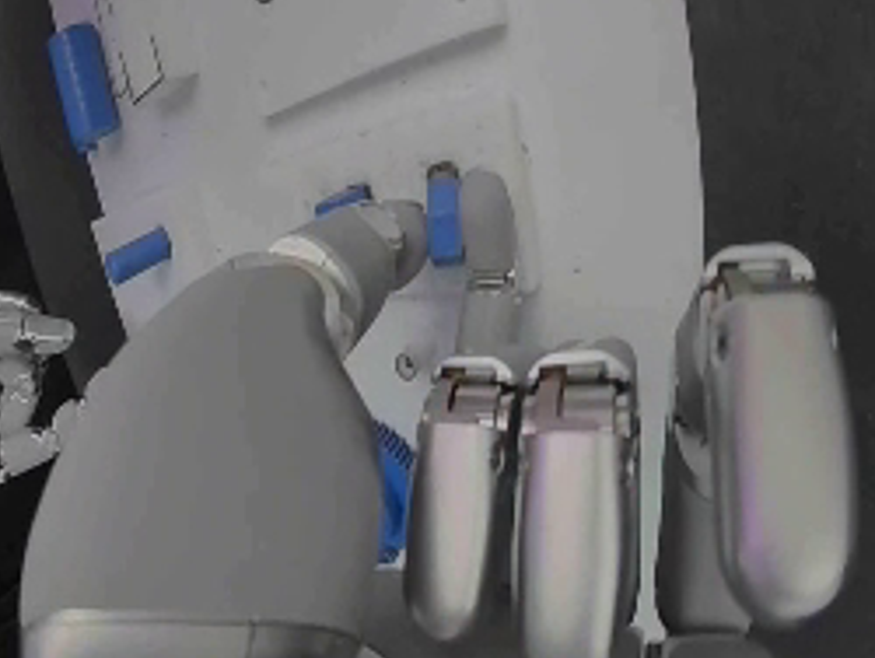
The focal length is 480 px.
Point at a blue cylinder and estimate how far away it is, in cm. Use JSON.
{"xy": [78, 54], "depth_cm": 24.3}
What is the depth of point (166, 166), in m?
0.26
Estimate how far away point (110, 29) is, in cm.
22.6
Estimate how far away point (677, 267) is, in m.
0.12
